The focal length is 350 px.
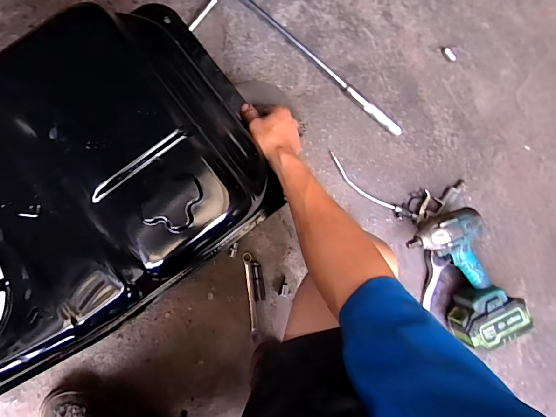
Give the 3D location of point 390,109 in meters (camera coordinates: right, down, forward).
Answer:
(0.242, -0.216, 0.800)

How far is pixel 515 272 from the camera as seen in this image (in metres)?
0.81

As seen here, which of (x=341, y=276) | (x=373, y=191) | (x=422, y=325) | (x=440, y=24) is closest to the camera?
(x=422, y=325)

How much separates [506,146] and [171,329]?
2.755 feet

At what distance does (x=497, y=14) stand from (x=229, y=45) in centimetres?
65.0

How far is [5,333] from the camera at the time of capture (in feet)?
1.25

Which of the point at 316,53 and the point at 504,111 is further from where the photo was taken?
the point at 504,111

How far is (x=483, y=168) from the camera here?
82.6 centimetres

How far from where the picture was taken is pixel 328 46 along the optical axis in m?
0.78

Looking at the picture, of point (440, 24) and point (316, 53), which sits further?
point (440, 24)

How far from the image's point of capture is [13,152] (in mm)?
383

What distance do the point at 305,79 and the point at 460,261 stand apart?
478 mm

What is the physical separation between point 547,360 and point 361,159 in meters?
0.58

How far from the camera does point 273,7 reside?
2.479 feet

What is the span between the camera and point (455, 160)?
80.8 centimetres

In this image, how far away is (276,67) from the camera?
0.76 m

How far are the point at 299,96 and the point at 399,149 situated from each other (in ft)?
0.80

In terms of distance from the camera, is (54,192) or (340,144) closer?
(54,192)

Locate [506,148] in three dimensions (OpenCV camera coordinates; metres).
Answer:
(0.512, -0.137, 0.853)

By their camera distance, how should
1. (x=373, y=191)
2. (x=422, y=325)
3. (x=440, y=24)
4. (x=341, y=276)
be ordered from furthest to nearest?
1. (x=440, y=24)
2. (x=373, y=191)
3. (x=341, y=276)
4. (x=422, y=325)

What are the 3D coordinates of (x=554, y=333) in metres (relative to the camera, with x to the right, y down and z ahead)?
(0.582, 0.266, 0.811)

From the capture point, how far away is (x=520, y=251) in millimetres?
815

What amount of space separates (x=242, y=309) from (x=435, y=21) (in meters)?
0.78
